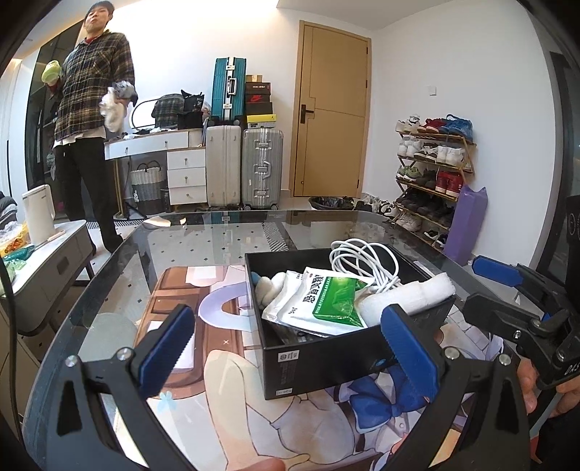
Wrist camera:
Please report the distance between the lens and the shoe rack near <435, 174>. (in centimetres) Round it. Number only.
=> 141
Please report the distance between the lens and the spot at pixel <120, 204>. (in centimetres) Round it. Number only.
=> 174
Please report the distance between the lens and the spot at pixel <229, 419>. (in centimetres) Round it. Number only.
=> 13
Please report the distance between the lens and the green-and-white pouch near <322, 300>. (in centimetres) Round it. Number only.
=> 17
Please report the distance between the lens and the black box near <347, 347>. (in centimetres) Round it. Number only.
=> 13
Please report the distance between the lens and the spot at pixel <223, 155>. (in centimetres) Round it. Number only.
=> 170
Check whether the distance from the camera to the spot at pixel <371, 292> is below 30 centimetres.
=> yes
